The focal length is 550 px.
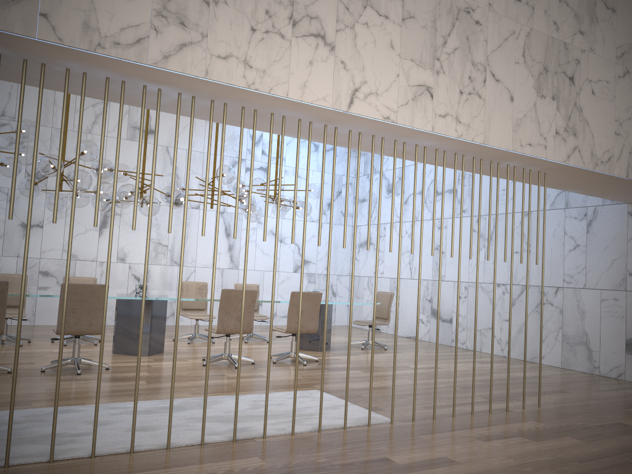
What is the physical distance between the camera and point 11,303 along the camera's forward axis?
8.08 meters

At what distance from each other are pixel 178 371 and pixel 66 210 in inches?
218

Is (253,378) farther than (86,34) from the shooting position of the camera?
Yes

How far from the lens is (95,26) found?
3301 millimetres

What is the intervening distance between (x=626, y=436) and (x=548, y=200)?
16.2 feet

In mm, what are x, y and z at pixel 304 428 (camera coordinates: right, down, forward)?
(-91, 1521, 4345)

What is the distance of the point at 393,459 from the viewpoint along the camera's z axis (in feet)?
12.4

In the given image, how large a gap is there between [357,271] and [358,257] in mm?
354

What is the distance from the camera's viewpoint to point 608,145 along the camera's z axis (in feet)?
19.4

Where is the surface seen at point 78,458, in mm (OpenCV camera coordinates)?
(-1498, 1397, 3445)

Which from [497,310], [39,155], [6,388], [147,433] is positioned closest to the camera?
[147,433]

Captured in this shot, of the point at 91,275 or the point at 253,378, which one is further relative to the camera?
the point at 91,275

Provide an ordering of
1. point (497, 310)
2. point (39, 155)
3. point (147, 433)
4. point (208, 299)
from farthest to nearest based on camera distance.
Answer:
point (39, 155)
point (497, 310)
point (208, 299)
point (147, 433)

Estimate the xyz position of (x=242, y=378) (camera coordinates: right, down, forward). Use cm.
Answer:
(-85, 163, 628)

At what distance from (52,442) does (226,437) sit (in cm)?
117

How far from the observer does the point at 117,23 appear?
337cm

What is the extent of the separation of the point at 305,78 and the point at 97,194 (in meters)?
1.68

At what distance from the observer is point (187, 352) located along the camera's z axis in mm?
8019

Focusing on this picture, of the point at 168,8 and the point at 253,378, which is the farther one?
the point at 253,378

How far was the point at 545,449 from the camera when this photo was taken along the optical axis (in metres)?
4.21

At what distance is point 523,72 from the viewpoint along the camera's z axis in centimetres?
526

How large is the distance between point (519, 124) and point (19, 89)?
9.12 m

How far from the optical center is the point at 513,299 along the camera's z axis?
941 centimetres
